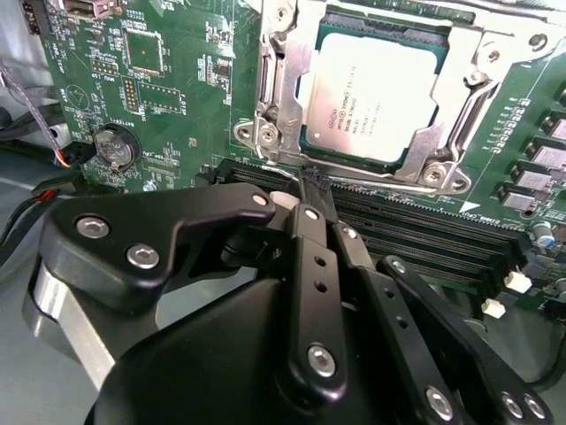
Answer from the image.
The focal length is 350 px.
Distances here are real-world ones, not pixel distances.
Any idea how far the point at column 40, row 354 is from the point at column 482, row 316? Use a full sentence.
The point at column 482, row 316 lies at a distance from the point at column 40, row 354 of about 20.2 cm.

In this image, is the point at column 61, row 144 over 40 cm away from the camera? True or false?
false

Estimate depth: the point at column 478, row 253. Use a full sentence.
The estimated depth of the point at column 478, row 253 from the camera is 16.0 cm.

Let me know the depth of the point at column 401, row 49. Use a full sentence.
The picture puts the point at column 401, row 49 at a depth of 11.4 cm.

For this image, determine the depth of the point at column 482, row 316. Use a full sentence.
The point at column 482, row 316 lies at roughly 17.6 cm from the camera.

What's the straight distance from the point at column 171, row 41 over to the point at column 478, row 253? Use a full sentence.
The estimated distance from the point at column 478, row 253 to the point at column 171, row 41 is 16.2 cm.

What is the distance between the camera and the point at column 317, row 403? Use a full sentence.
The distance between the lens and the point at column 317, row 403 is 6.1 cm.

